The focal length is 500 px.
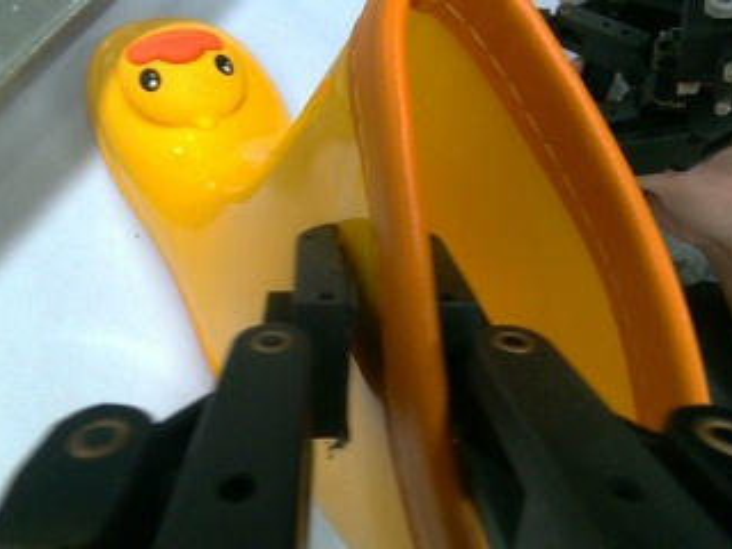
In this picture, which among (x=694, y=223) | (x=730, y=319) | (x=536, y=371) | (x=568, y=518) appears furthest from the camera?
(x=730, y=319)

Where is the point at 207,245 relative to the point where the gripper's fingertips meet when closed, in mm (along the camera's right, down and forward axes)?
(-60, -7, 83)

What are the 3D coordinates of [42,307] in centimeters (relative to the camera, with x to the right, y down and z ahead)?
(-14.1, 1.4, 20.6)

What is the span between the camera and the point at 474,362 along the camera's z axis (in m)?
0.076

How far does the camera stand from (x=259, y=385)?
6.7 cm

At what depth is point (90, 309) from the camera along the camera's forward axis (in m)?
0.214

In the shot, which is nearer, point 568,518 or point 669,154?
point 568,518

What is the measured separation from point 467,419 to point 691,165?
0.237 metres

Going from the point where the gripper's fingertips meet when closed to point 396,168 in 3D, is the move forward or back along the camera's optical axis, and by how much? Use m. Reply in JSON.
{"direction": "back", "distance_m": 0.026}

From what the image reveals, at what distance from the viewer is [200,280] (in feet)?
0.652

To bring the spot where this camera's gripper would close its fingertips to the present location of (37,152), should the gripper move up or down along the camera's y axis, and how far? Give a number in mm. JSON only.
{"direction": "up", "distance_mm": 49}

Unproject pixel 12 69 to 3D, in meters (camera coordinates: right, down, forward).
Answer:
(-0.152, -0.088, 0.202)

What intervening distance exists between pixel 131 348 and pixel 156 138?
9.7cm

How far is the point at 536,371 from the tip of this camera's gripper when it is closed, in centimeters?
4.9

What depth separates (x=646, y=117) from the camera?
0.240 meters

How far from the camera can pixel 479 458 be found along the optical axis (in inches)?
2.97

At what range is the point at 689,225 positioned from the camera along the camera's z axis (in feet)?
0.977

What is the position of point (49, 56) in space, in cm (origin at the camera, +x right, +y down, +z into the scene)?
(-14.1, -9.7, 21.1)

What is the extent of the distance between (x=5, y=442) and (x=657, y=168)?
1.058ft

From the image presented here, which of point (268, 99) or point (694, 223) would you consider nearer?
point (268, 99)

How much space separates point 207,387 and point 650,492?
21.2 centimetres

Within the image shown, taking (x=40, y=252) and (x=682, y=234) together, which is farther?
(x=682, y=234)

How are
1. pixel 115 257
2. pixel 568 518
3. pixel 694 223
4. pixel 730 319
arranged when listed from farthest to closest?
pixel 730 319 > pixel 694 223 > pixel 115 257 > pixel 568 518

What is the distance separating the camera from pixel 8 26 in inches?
7.93

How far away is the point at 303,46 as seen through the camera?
0.854 ft

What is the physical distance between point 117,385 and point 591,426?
0.695 ft

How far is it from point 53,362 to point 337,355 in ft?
0.591
